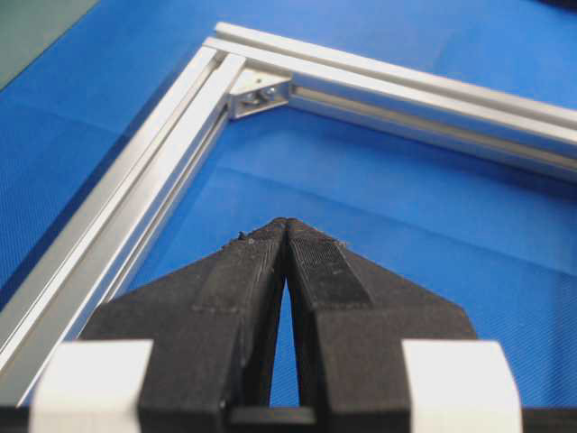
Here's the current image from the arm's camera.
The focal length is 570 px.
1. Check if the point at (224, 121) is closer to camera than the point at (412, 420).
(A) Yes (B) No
(B) No
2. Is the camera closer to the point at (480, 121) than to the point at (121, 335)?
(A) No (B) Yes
(A) No
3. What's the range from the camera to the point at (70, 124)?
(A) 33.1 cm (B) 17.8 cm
(A) 33.1 cm
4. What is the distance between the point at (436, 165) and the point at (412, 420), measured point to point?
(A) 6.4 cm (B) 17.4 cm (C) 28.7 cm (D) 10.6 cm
(C) 28.7 cm
